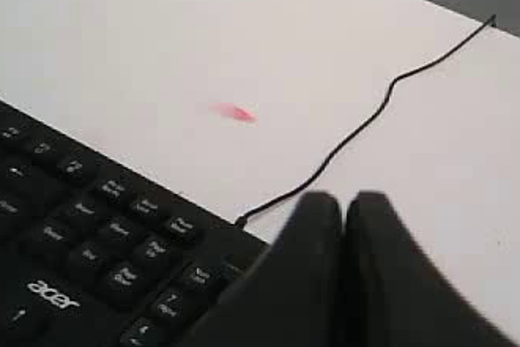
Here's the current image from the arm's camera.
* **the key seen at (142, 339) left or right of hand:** Left.
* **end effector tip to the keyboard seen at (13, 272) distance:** 8.6 inches.
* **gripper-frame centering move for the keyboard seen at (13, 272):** Left 4.8 inches, down 4.0 inches.
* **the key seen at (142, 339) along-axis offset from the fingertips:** 5.2 inches.
